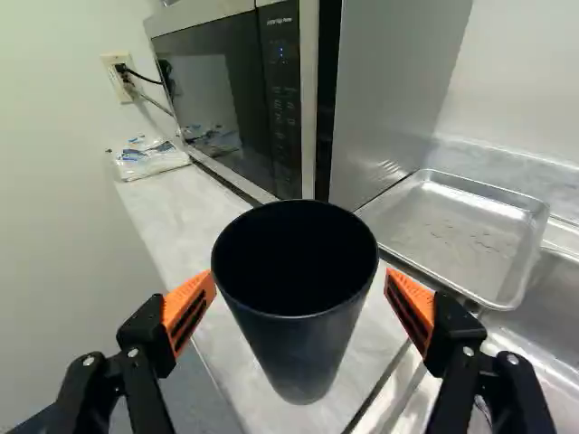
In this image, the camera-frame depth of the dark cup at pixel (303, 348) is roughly 10.2 centimeters.
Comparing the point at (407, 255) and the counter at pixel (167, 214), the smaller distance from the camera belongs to the point at (407, 255).
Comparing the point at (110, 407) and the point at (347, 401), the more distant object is the point at (347, 401).
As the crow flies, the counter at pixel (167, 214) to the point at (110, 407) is 40.2 centimeters.
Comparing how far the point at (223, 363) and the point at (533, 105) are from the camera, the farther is the point at (533, 105).
